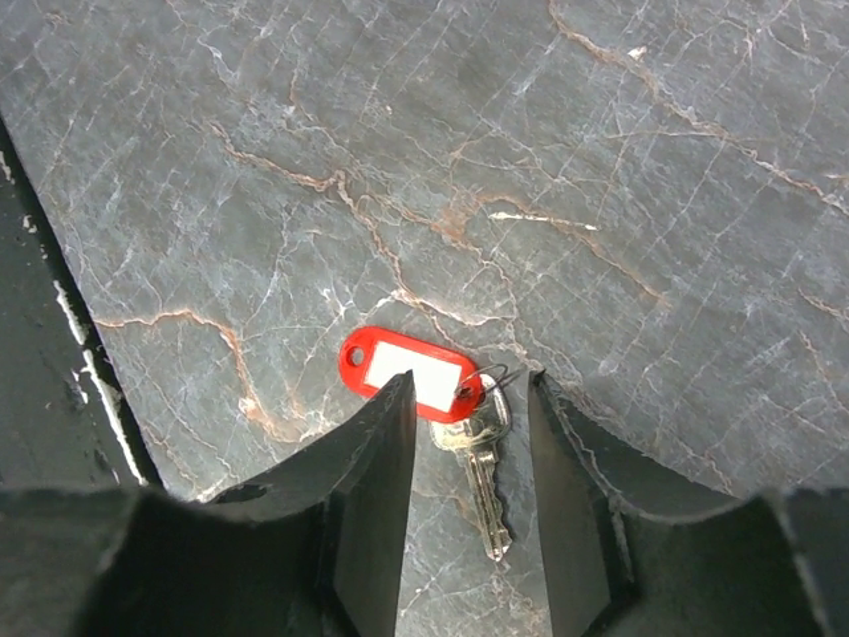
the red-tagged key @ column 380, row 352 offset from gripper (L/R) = 1.1 inches to the left
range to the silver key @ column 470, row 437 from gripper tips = 1.1 inches
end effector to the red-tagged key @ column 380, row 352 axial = 1.0 inches
